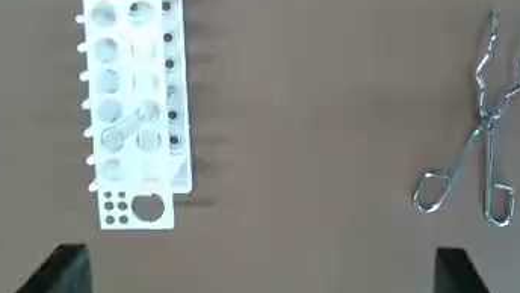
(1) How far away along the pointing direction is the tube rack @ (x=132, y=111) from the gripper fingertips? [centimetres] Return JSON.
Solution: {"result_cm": 37.9}
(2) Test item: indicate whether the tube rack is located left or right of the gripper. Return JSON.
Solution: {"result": "left"}
